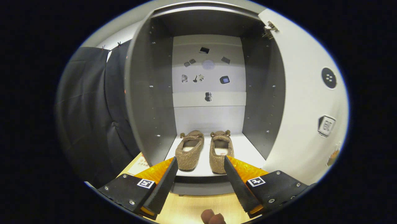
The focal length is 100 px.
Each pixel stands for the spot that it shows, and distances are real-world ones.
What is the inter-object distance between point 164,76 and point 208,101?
0.715 feet

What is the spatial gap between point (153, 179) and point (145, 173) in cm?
1.7

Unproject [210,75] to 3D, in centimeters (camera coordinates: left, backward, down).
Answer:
(-3.8, -41.0, -20.1)

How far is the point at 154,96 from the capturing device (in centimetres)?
26.7

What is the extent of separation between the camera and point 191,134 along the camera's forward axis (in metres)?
0.358

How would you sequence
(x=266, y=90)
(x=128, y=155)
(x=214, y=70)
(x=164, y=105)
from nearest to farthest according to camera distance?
(x=266, y=90) < (x=164, y=105) < (x=214, y=70) < (x=128, y=155)

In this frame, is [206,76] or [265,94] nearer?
[265,94]

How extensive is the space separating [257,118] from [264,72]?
19.1cm

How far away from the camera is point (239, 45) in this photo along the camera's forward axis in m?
0.361

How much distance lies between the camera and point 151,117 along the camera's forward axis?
24.9 cm

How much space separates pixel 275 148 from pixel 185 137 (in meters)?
0.280

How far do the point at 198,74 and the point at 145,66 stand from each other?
10.06 inches

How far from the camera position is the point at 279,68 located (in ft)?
0.575

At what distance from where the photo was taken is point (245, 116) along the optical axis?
438 mm

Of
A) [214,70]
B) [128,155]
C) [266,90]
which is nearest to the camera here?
[266,90]

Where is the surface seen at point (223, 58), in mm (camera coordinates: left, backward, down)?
(-101, -387, -303)

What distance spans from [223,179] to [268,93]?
1.419 ft

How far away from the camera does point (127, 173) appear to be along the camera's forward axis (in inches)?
17.83

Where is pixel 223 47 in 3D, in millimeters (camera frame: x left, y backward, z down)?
(-107, -370, -375)

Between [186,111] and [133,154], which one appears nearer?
[186,111]

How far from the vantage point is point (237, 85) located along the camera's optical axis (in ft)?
1.374

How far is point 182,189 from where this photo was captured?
31.5 cm
